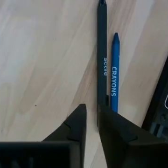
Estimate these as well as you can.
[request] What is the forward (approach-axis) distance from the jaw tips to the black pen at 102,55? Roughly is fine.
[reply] Around 2 in to go.
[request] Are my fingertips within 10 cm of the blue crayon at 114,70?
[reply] yes
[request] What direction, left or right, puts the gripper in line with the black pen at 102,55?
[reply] I'm going with right.
